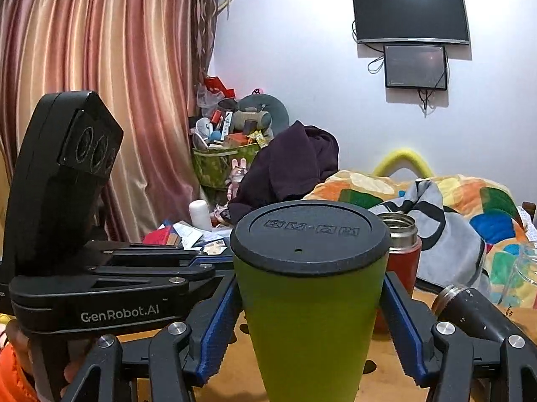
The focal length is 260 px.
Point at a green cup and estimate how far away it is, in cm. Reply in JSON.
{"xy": [310, 262], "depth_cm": 7.9}
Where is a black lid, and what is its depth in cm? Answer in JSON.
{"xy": [291, 238], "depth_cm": 9.4}
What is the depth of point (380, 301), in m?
0.104
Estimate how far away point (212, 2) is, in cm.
166.7
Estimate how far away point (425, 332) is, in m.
0.071
